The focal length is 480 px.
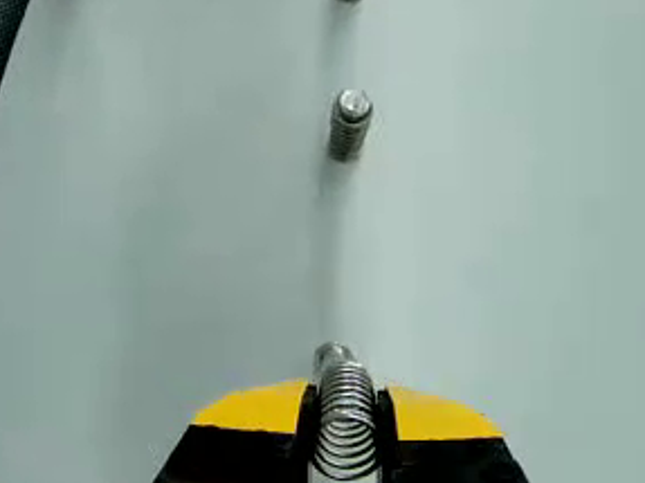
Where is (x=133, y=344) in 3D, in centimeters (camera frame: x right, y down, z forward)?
(-9.2, 5.3, 21.9)

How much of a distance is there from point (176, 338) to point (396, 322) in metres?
0.10

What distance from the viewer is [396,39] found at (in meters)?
0.23

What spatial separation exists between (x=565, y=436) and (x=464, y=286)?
4.12 inches

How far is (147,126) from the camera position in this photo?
22.9cm

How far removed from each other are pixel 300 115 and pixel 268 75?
0.03 m

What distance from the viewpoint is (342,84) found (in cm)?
23.2

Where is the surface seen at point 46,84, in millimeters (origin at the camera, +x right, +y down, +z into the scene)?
(-160, -84, 230)

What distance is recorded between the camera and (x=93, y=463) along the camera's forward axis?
0.21 meters

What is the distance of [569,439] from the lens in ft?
0.71

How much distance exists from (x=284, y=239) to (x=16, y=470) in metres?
0.21

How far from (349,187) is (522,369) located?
0.13 metres

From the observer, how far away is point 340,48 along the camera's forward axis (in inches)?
9.23

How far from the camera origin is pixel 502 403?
0.718 ft

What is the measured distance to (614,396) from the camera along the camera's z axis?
0.22 m

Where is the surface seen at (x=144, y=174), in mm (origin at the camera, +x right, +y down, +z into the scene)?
(-89, -32, 227)

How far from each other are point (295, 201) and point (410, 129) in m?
0.07

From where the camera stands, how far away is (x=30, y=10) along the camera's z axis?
0.23m
